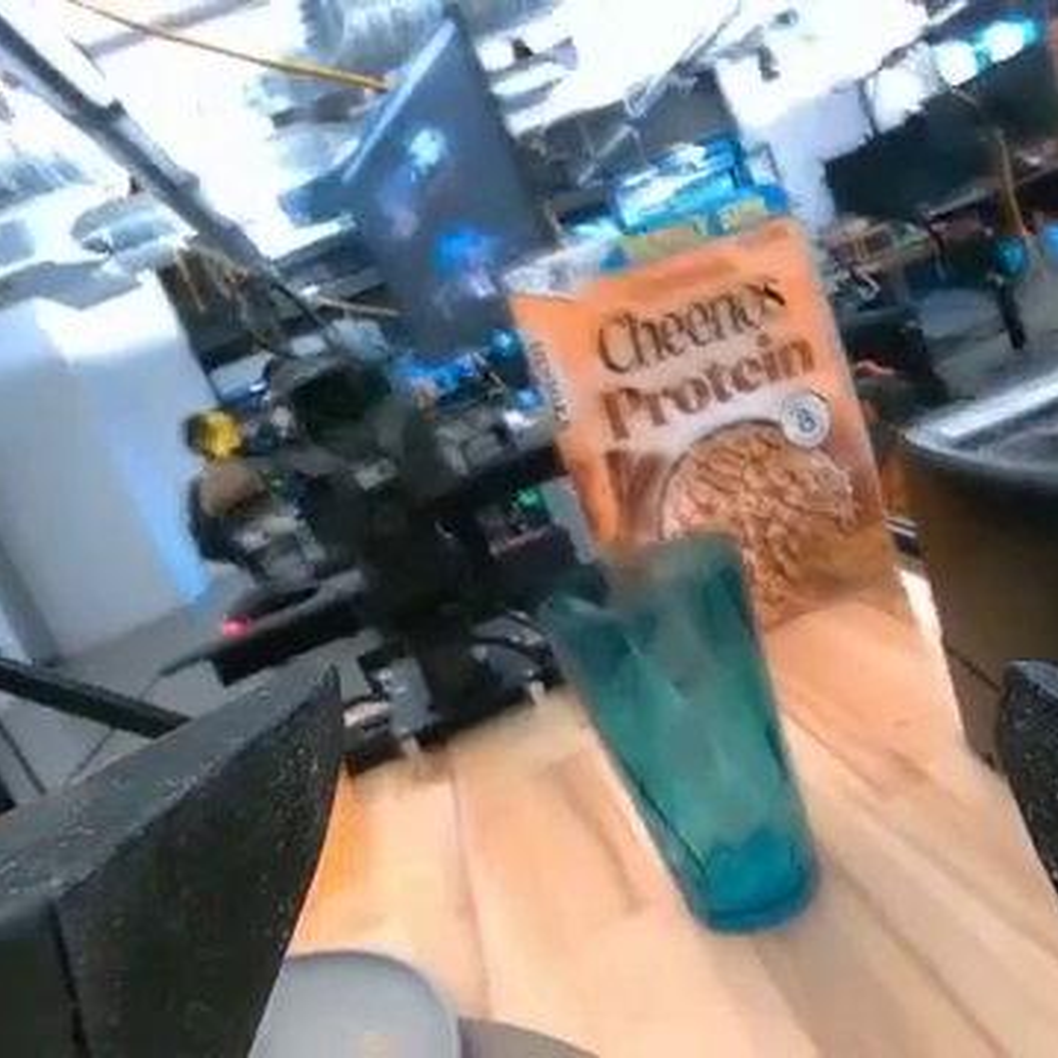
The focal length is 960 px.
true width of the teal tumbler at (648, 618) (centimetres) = 7.1
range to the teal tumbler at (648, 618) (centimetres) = 37.5
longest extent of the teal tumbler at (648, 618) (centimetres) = 16.7
